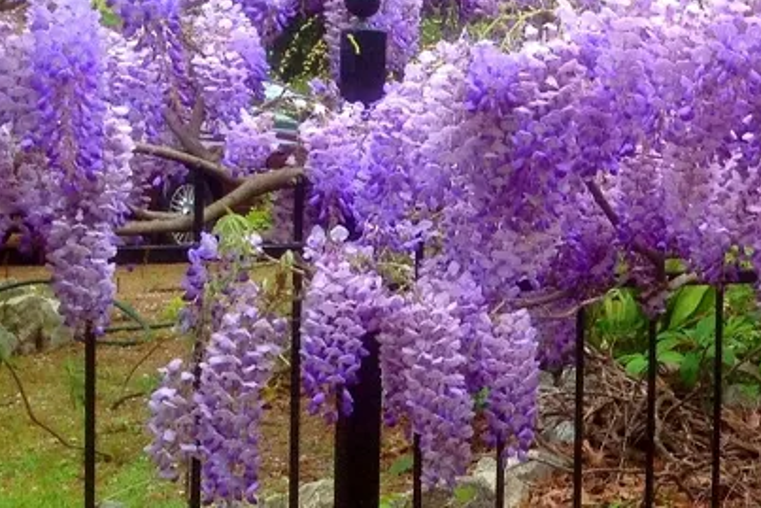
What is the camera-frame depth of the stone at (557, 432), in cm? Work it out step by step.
Edge pixels: (541, 433), (573, 433)
Real span parallel to the image plane ≈ 12.2 cm
Span in pixels = 573 - 541 = 32 px
Focal length ≈ 1200 px
Distance from the camera = focal length · real span / span in pixels = 1200 · 12.2 / 32 = 457.5 cm
